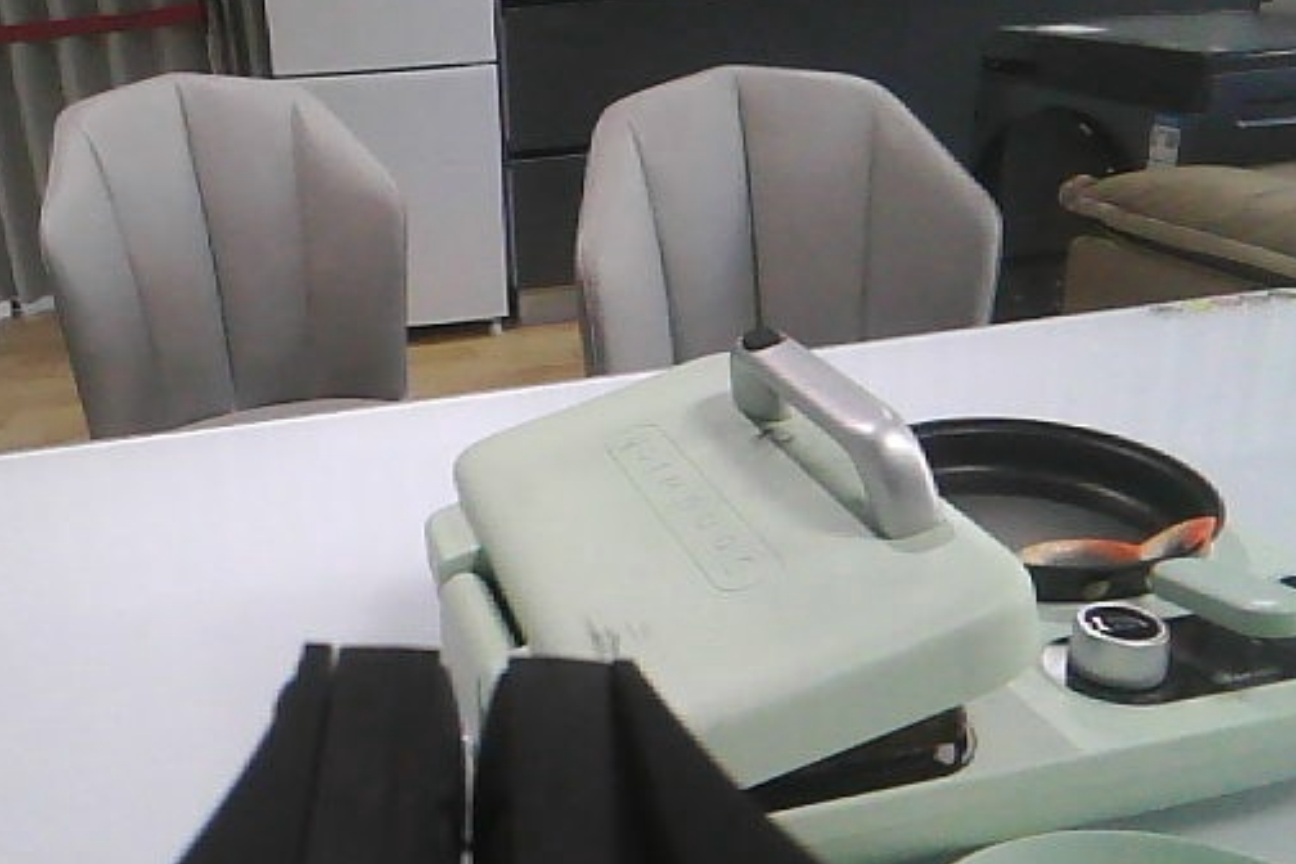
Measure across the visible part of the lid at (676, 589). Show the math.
True span ~ 15.6 cm
Opposite edges: (528, 647), (931, 490)
Apparent span = sqrt((931 - 528)**2 + (647 - 490)**2) = 433 px
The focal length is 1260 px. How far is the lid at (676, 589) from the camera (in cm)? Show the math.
Depth = focal length * true span / apparent span = 1260 * 15.6 / 433 = 45.4 cm
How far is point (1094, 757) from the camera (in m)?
0.444
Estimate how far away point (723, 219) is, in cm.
146.7
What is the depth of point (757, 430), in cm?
54.6
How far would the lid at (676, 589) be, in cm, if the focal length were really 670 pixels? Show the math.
Depth = focal length * true span / apparent span = 670 * 15.6 / 433 = 24.1 cm
